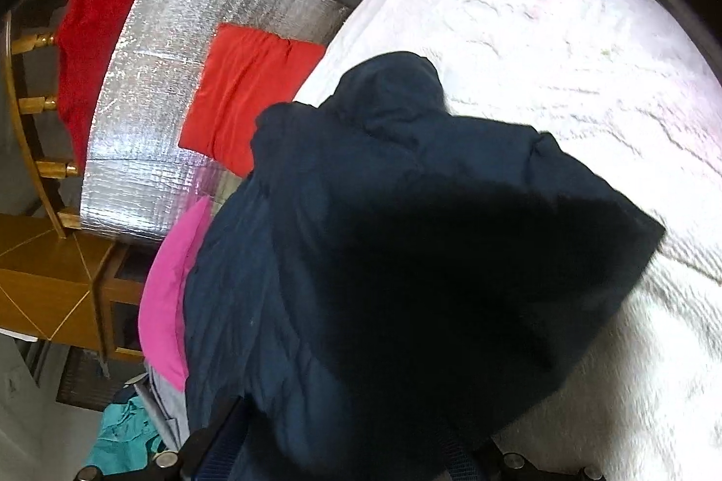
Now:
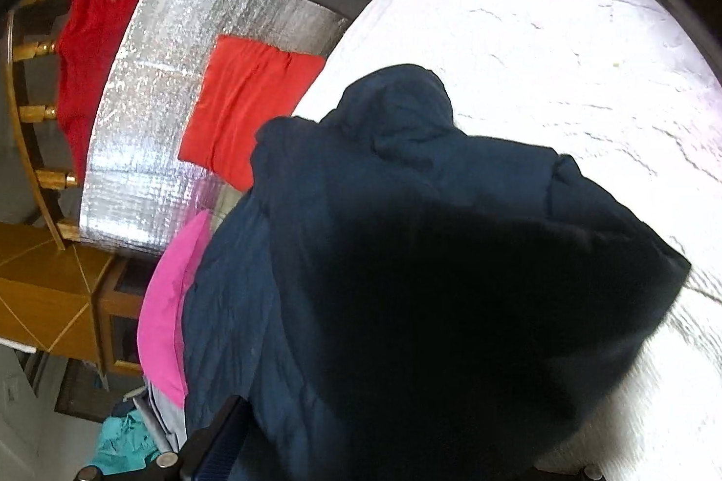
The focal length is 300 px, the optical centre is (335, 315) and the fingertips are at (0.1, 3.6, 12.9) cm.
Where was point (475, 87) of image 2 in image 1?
[468, 73]
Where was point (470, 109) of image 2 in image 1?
[463, 95]
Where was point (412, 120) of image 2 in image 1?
[401, 102]
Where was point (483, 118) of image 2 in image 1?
[475, 103]
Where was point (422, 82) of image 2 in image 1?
[413, 68]
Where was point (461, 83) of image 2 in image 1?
[455, 70]
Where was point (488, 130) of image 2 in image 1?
[476, 112]
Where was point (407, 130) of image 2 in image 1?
[396, 111]
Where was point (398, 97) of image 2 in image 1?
[388, 82]
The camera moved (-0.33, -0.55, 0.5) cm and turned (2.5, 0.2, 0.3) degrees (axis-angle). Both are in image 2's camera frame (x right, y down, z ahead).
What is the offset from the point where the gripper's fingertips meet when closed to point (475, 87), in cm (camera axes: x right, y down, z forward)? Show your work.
Same point in image 1: (468, 73)
Lens distortion: large, but it has little effect on this depth
Corrected for the turn = (468, 73) rotated by (-2.5, -0.2, -0.3) degrees = (461, 94)
Parallax in x = 461 - 475 = -14 px
Pixels from centre = 461 - 335 = 126 px
Depth = (focal length * move right - pixels from centre * move ahead) / parallax = (300 * (-0.33) - 126 * 0.5) / (-14) = (-99 - 63) / (-14) = -162 / (-14) = 11.6 cm
Right of the camera: about 7.7 cm
Down from the camera: about -12.7 cm
Offset = (right, down, depth) - fingertips = (7.7, -12.7, 11.6) - (0.1, 3.6, 12.9) = (7.6, -16.3, -1.3) cm
Between the fingers? no
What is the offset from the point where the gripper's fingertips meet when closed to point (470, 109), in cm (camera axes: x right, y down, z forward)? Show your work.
Same point in image 1: (463, 95)
Lens distortion: large, but it has little effect on this depth
Corrected for the turn = (463, 95) rotated by (-2.5, -0.2, -0.3) degrees = (457, 114)
Parallax in x = 457 - 470 = -13 px
Pixels from centre = 457 - 335 = 122 px
Depth = (focal length * move right - pixels from centre * move ahead) / parallax = (300 * (-0.33) - 122 * 0.5) / (-13) = (-99 - 61) / (-13) = -160 / (-13) = 12.3 cm
Right of the camera: about 7.4 cm
Down from the camera: about -11.3 cm
Offset = (right, down, depth) - fingertips = (7.4, -11.3, 12.3) - (0.1, 3.6, 12.9) = (7.3, -14.9, -0.6) cm
Between the fingers? no
